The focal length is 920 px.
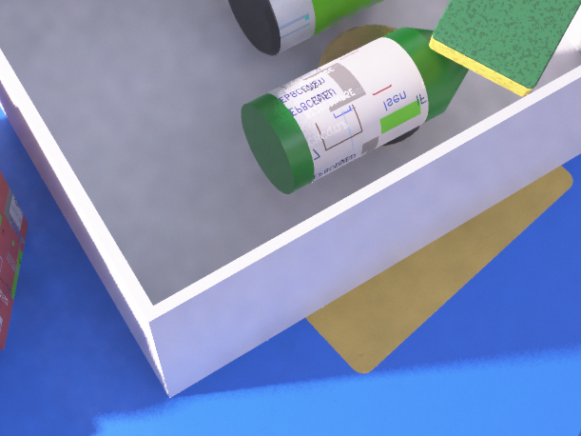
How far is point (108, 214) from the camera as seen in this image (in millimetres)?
627

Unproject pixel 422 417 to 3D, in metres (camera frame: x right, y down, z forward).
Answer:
(0.085, 0.128, 0.589)

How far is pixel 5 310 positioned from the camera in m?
0.583

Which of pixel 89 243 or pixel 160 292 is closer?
pixel 89 243

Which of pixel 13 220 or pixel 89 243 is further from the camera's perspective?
pixel 13 220

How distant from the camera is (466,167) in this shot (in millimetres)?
518

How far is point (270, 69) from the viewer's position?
0.679m

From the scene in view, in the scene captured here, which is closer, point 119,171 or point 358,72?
point 358,72

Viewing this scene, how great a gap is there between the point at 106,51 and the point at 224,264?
187 millimetres

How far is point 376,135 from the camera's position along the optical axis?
0.573 metres

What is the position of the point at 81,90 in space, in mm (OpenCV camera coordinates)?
(-151, -92, 662)

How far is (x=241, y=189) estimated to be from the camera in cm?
64.0

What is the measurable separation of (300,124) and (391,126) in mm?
63

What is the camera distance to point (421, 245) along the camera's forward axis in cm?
62.6

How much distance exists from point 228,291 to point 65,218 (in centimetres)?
21.1

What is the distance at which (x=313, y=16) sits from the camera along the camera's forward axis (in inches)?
25.22

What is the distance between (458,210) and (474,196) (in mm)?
16
